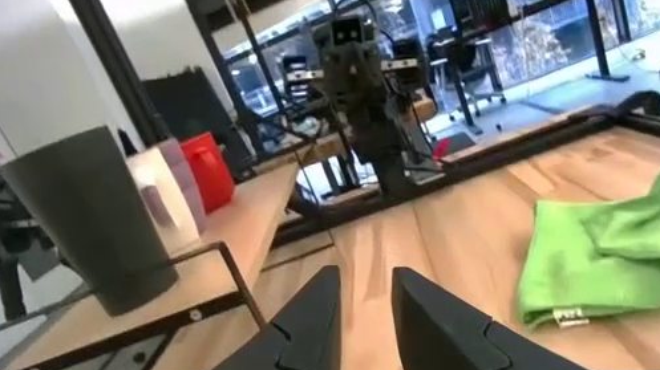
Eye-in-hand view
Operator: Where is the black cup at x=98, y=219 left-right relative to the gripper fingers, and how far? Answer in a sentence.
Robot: Centering the tool tip on the black cup at x=98, y=219 calls for a sideways translation of 17.2 cm left.
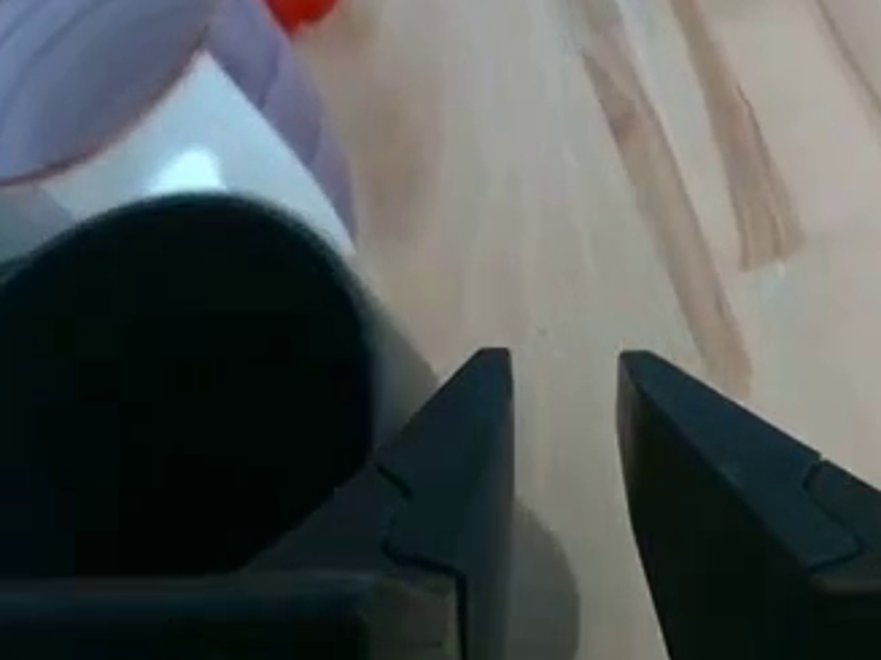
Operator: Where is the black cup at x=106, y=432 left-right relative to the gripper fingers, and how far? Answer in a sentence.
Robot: Centering the tool tip on the black cup at x=106, y=432 calls for a sideways translation of 7.5 cm left.
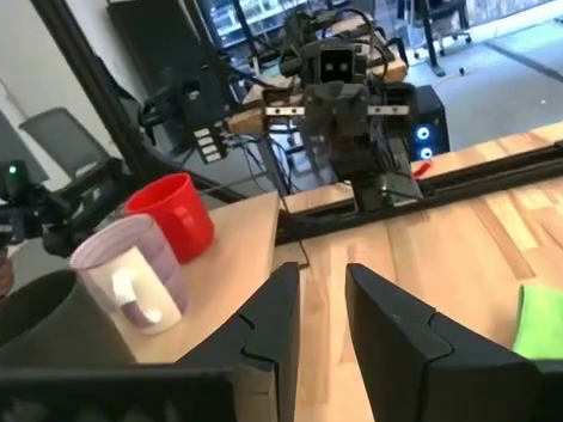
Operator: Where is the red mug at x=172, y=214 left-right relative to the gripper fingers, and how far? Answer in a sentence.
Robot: Centering the tool tip on the red mug at x=172, y=214 calls for a sideways translation of 15.2 cm left.
